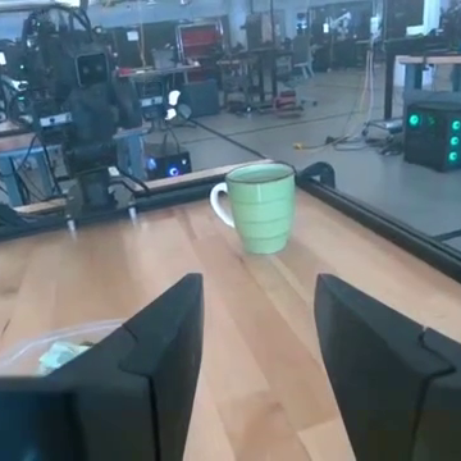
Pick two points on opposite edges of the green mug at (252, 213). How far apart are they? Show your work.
Real size ≈ 11.5 cm
Opposite edges: (252, 165), (252, 252)
Apparent size = 252 - 165 = 87 px
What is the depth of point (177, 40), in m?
4.47
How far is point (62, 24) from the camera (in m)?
0.62
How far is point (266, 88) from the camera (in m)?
4.81
